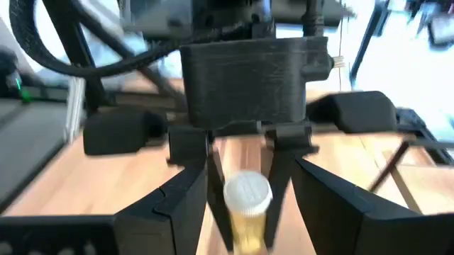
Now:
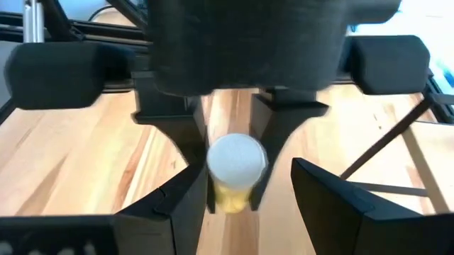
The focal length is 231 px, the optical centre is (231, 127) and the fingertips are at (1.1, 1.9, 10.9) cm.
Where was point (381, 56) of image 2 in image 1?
[352, 104]
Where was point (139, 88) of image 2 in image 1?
[171, 139]
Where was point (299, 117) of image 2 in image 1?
[295, 156]
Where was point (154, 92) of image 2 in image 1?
[183, 142]
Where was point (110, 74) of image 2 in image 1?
[152, 132]
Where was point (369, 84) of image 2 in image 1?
[346, 124]
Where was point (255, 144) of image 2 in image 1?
[261, 176]
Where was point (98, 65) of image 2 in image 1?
[145, 122]
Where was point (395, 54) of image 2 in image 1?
[364, 103]
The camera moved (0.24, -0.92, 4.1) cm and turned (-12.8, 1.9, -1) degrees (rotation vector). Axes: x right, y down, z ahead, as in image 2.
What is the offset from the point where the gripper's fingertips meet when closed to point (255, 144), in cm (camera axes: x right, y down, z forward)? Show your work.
In image 1: (261, 176)
Lens distortion: small
Corrected for the turn = (261, 176) rotated by (12.8, -1.9, 1) degrees = (252, 124)
Shift in y = 124 - 144 = -20 px
Pixels from centre = 124 - 127 = -3 px
Depth = (focal length × move down - pixels from centre × move ahead) / shift = (231 × (-0.92) - (-3) × 4.1) / (-20) = (-212.52 - (-12.3)) / (-20) = -200.22 / (-20) = 10.0 cm
Right of the camera = (x - centre x) × depth / focal length = (255 - 231) × 10.0 / 231 = 1.0 cm
Down from the camera = (y - centre y) × depth / focal length = (144 - 127) × 10.0 / 231 = 0.7 cm
Offset = (right, down, depth) - fingertips = (1.0, 0.7, 10.0) - (1.1, 1.9, 10.9) = (-0.1, -1.2, -0.9) cm
Would closing now pinch that exact spot? maybe
